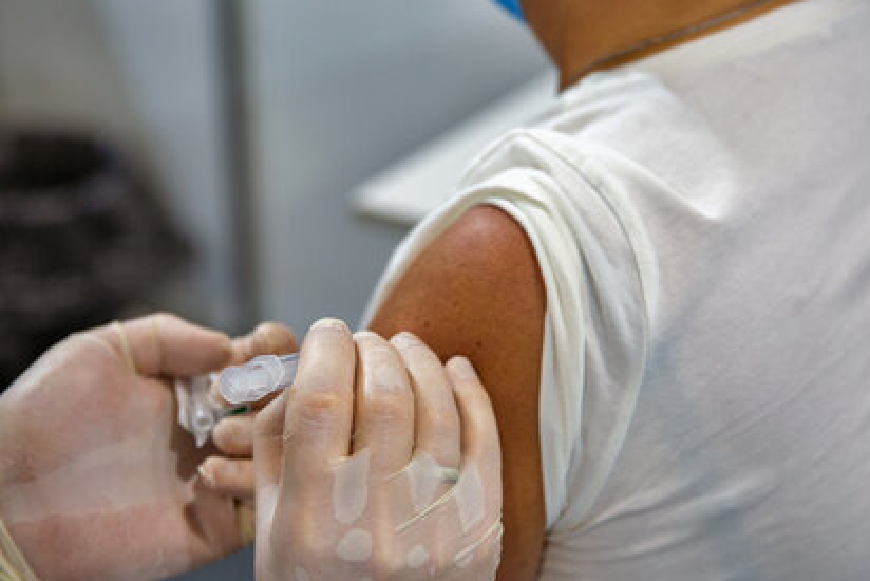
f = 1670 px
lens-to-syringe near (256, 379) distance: 688 mm
